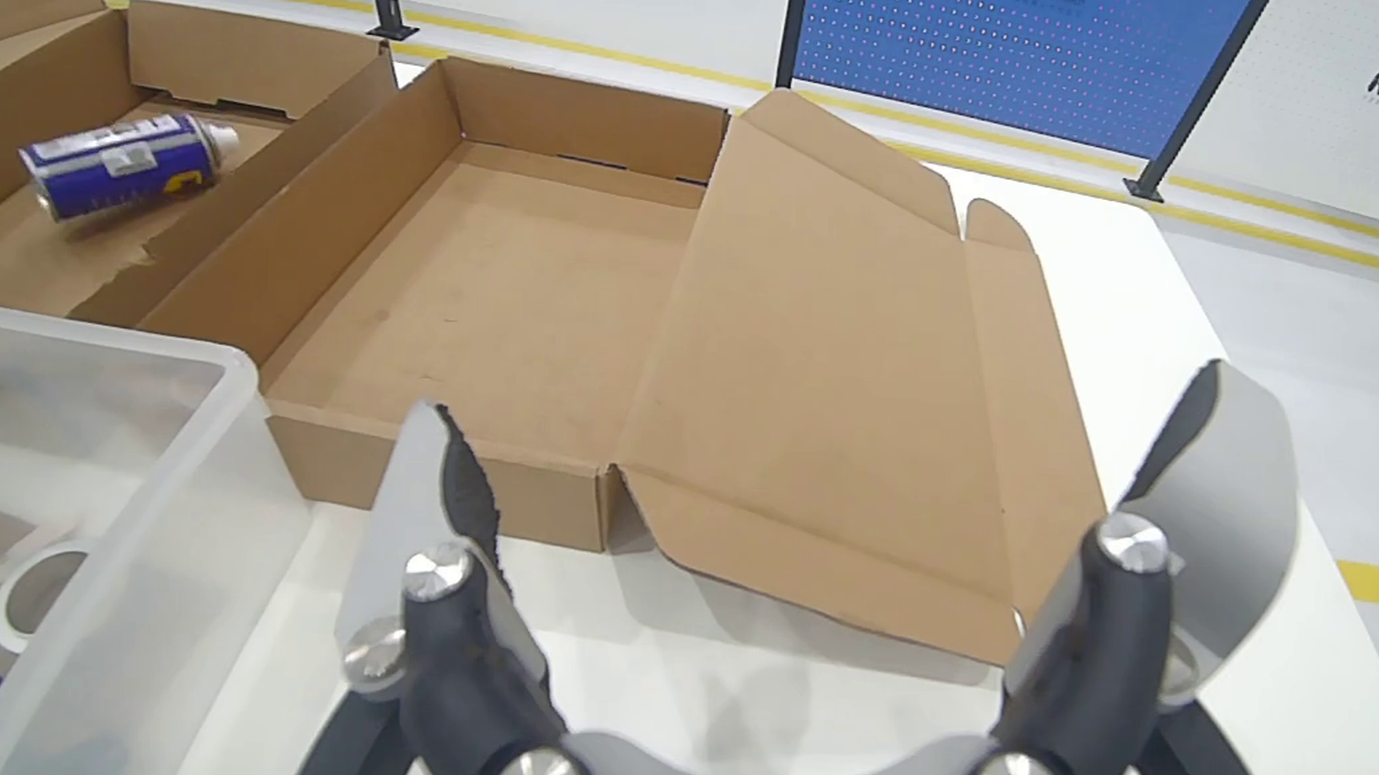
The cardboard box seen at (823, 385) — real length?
Best guess, 48 cm.
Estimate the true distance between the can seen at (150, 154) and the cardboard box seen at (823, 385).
41 cm
